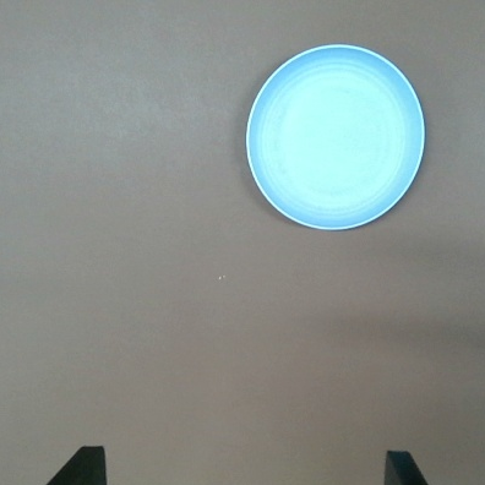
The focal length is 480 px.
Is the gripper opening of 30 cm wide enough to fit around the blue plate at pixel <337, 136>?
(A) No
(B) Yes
B
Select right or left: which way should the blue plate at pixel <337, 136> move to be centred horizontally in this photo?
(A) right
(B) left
B
